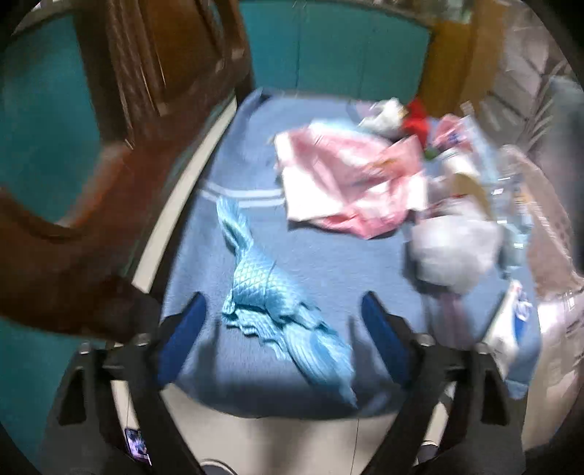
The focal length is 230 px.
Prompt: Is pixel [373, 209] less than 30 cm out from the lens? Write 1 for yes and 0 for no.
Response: 1

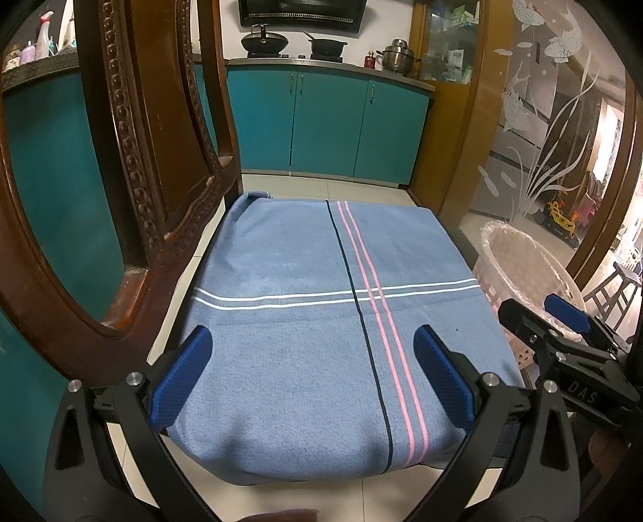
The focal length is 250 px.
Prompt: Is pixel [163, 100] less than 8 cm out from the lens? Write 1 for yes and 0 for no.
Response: 0

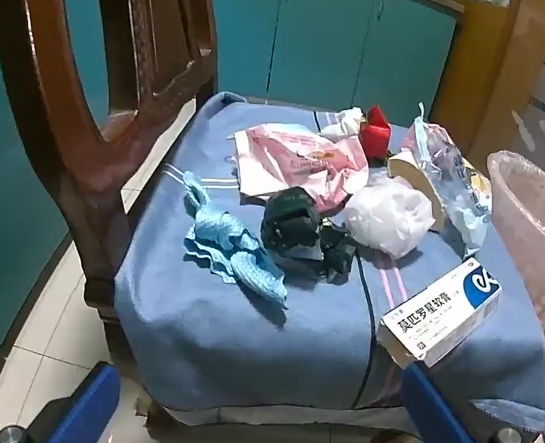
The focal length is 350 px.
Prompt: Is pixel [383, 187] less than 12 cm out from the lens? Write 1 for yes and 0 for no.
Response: 0

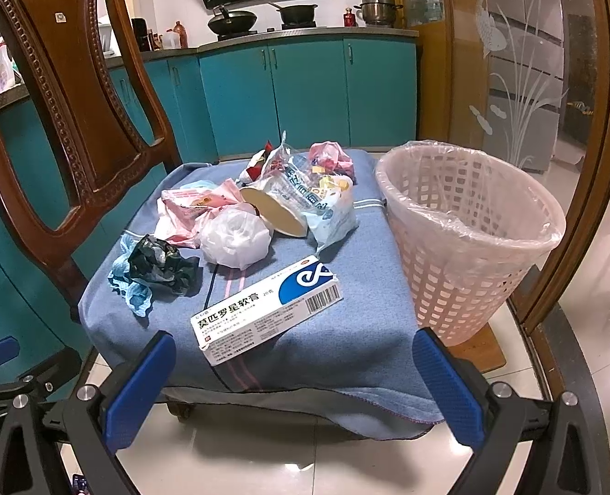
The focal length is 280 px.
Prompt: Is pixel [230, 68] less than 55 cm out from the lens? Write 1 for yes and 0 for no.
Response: 0

